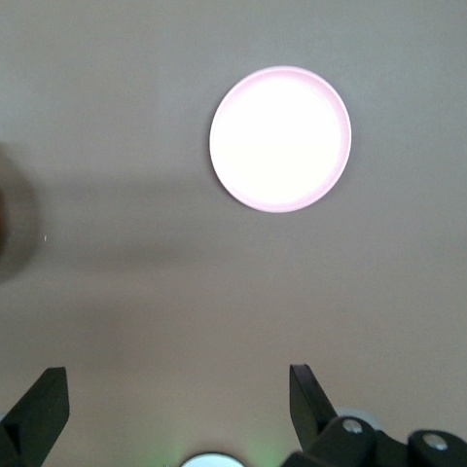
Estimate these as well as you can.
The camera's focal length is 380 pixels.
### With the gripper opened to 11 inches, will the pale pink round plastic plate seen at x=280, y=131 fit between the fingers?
yep

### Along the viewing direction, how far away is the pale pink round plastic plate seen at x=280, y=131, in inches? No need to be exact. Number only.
21

